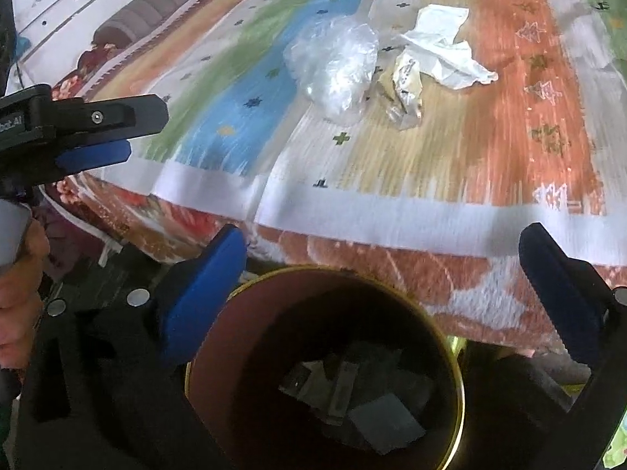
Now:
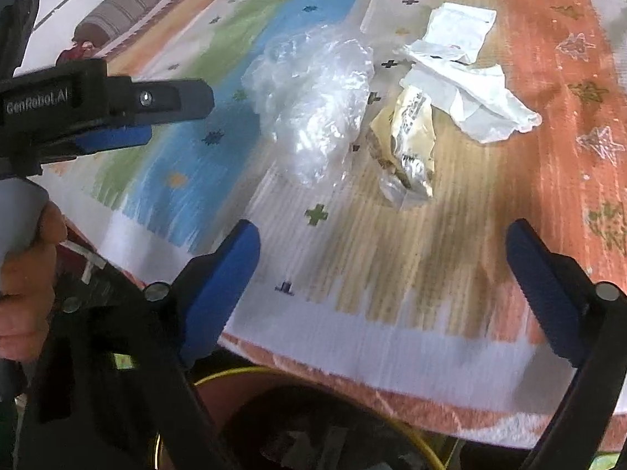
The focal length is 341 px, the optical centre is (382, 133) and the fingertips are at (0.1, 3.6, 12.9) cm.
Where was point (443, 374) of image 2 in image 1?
[435, 229]
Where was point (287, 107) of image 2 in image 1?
[320, 68]
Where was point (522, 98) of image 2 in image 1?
[484, 64]
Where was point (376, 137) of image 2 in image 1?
[382, 85]
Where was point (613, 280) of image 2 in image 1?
[551, 170]
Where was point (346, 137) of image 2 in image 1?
[361, 86]
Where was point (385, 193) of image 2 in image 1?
[390, 117]
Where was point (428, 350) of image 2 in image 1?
[423, 213]
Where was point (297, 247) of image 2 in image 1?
[328, 158]
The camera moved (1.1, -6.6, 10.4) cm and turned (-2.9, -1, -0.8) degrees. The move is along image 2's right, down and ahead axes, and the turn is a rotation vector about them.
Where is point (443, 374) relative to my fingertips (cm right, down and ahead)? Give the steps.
In image 1: (435, 229)
Lens distortion: too large to triangulate
Depth by eye ≈ 14.2 cm
Right of the camera ≈ 3.2 cm
Down from the camera ≈ 12.4 cm
From the fingertips = (right, down, depth) − fingertips = (3.2, 12.4, 14.2) − (0.1, 3.6, 12.9) = (3.1, 8.8, 1.3) cm
Would the fingertips close on that exact spot? no
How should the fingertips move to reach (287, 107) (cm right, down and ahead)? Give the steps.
In image 1: (320, 68)
Lens distortion: small
Corrected for the turn = (320, 68) rotated by (2.9, 1, 0.8) degrees = (327, 49)
Shift in y = 49 − 107 = -58 px
Pixels from centre = 49 − 133 = -84 px
Depth = (focal length × move down − pixels from centre × move ahead) / shift = (341 × (-6.6) − (-84) × 10.4) / (-58) = (-2250.6 − (-873.6)) / (-58) = -1377 / (-58) = 23.7 cm
Right of the camera ≈ -6.8 cm
Down from the camera ≈ -1.9 cm
From the fingertips = (right, down, depth) − fingertips = (-6.8, -1.9, 23.7) − (0.1, 3.6, 12.9) = (-6.9, -5.5, 10.8) cm
Would the fingertips close on that exact spot? no
